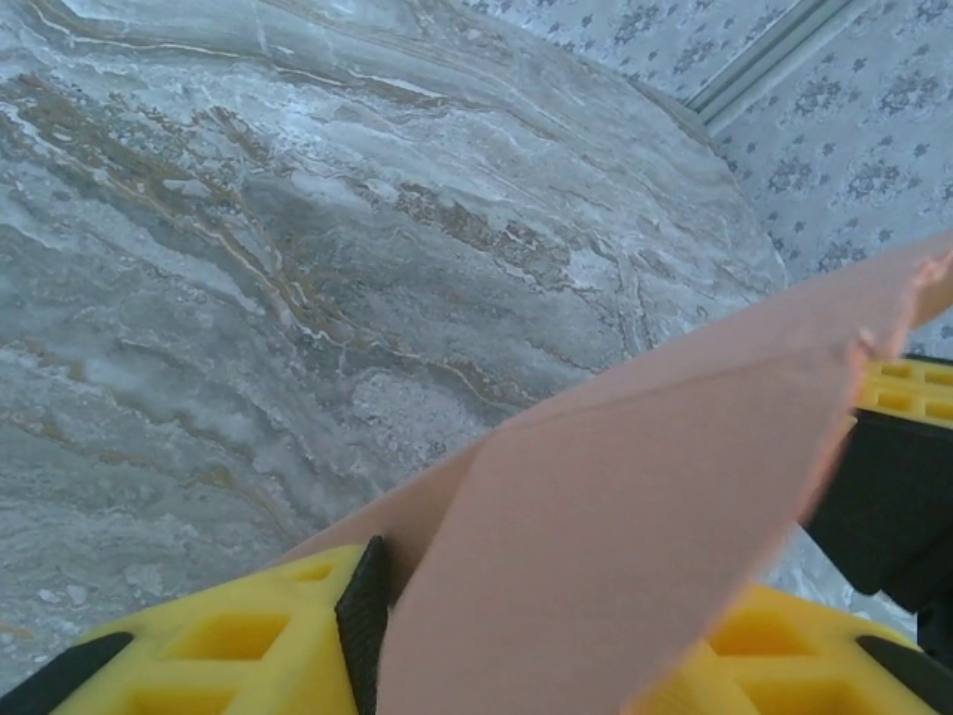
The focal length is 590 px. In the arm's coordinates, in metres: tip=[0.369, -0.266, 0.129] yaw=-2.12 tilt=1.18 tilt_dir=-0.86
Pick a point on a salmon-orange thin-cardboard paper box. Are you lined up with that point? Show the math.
Salmon-orange thin-cardboard paper box: at (687, 480)
Going straight down, the gripper lands at: (260, 665)
Offset right in the picture: about -0.010 m (as if seen from straight overhead; perspective puts the point's pixel right of the landing spot)
Offset up in the picture: about -0.003 m
Picture right, in the arm's axes = (cos(yaw), sin(yaw)) = (cos(-2.12), sin(-2.12)) = (-0.522, -0.853)
Picture up, in the arm's axes = (-sin(yaw), cos(yaw)) = (0.853, -0.522)
Move = offset right * picture right + offset up * picture up = -0.010 * (-0.522, -0.853) + (-0.003) * (0.853, -0.522) = (0.003, 0.010) m
New position = tip + move = (0.369, -0.266) + (0.003, 0.010) = (0.372, -0.256) m
Distance to move = sqrt(0.003^2 + 0.010^2) = 0.010 m
Lined up (within 0.02 m)? 0.010 < 0.02, so yes
